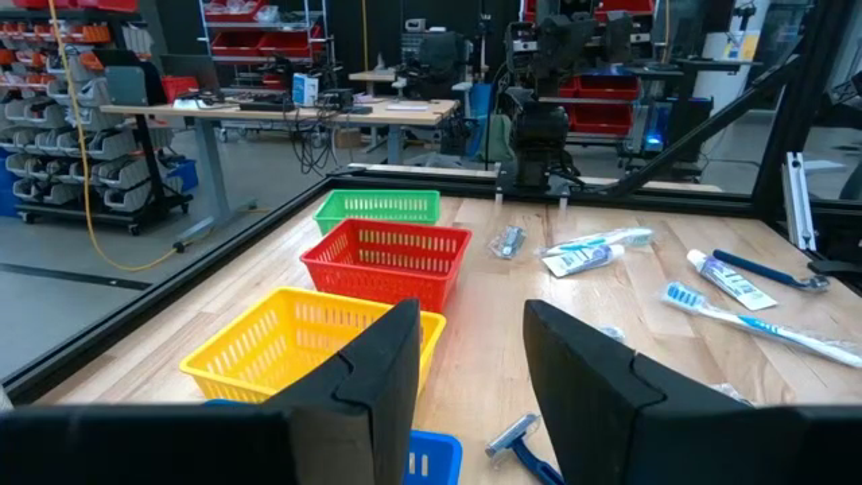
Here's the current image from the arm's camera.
**Question:** The blue basket located at (428, 456): lateral and vertical shift needed to align the TCP, in inches?
**Answer:** Move 0.5 inches left and 4.7 inches down to align with the blue basket located at (428, 456).

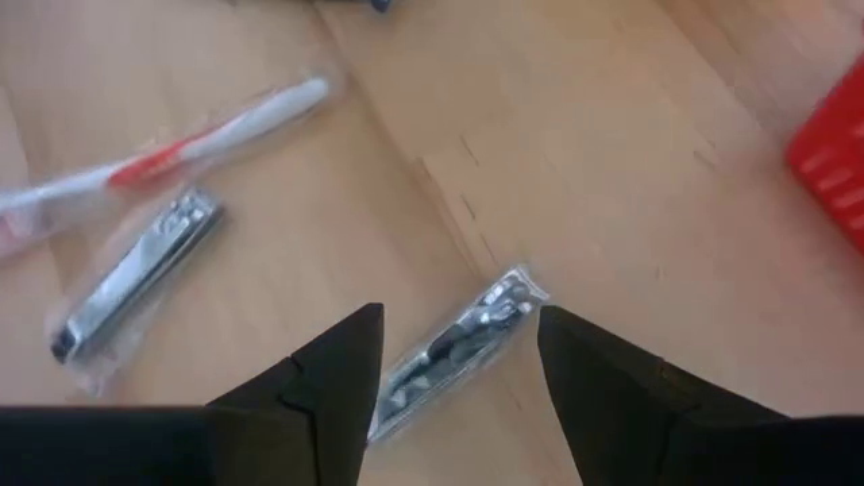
**Question:** The red-and-white toothbrush located at (151, 165): lateral and vertical shift needed to align the TCP, in inches?
**Answer:** Move 4.6 inches left and 1.0 inches up to align with the red-and-white toothbrush located at (151, 165).

